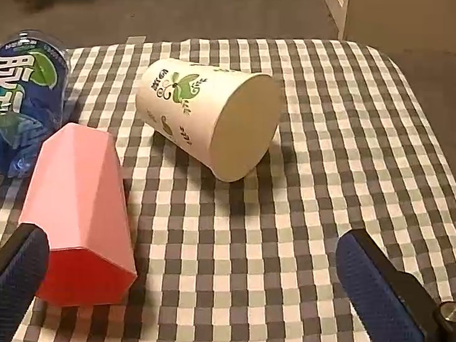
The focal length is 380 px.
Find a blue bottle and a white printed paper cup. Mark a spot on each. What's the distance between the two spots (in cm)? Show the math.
Blue bottle: pixel (19, 110), depth ≈ 22.9 cm
White printed paper cup: pixel (219, 113), depth ≈ 21.3 cm
Difference in the image plane ≈ 12.7 cm
Depth difference = 22.9 - 21.3 = 1.6 cm
Total distance = √(difference in the image plane² + depth difference²) = √(12.7² + 1.6²) = 12.8 cm
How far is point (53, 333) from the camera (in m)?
0.18
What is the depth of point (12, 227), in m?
0.24
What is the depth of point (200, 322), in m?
0.19
